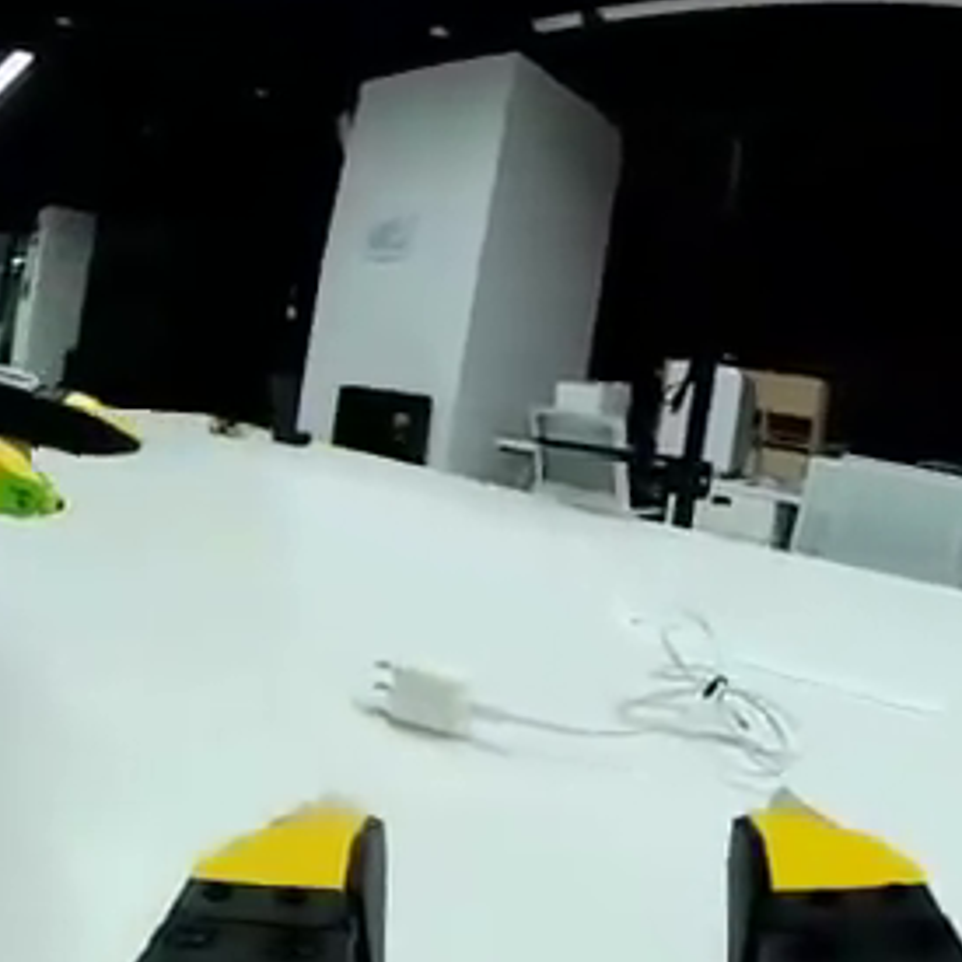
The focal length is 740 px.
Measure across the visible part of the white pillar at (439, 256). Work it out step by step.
Physical size ≈ 131.2 cm
Endpoints: (330, 238), (599, 283)
Apparent size = √((599 − 330)² + (283 − 238)²) = 273 px
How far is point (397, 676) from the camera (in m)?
0.356
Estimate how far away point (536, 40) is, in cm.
291.2
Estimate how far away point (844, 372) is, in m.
3.432
